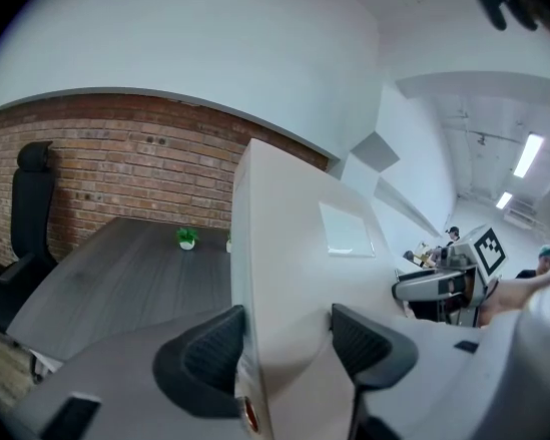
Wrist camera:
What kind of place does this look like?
An indoor office or workspace
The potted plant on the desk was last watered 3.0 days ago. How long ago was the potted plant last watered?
It was last watered 3.0 days ago.
What distance separates point x=350, y=286 from the spot at x=295, y=276, in inches? Tell me briefly.
Estimated: 2.1 inches.
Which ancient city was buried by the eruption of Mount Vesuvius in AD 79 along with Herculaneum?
Pompeii
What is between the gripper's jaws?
A large, pale, flat-sided object with a lighter rectangular patch on its face is between the jaws.
Which one is closer up, point x=350, y=286 or point x=334, y=225? Tell me briefly.
Point x=350, y=286 is in front.
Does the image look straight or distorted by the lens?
It looks distorted, with straight edges bending in a wide-angle, fisheye way.
Checking: how far is point x=365, y=131 from point x=359, y=321, in inches? Tell me briefly.
The distance is about 42.9 inches.
